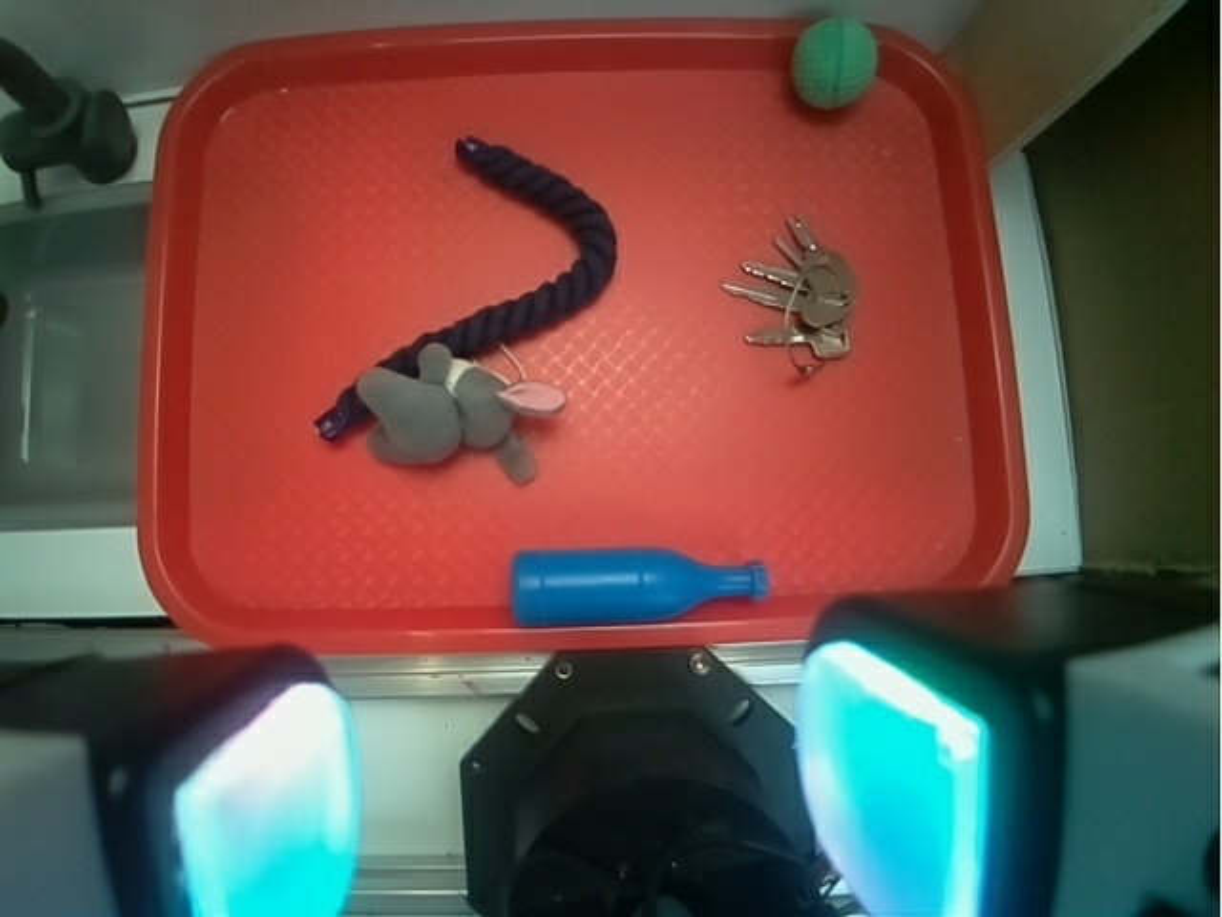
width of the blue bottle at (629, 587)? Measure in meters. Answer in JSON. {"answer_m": 0.032}
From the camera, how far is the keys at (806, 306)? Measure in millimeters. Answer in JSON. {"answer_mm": 303}
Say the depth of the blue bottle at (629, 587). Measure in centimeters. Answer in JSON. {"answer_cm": 26.9}
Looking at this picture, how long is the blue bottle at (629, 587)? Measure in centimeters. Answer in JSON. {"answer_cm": 11.4}
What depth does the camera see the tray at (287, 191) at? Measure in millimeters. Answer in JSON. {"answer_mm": 306}
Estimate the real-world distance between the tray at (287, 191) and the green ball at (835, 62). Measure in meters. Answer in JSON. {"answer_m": 0.274}
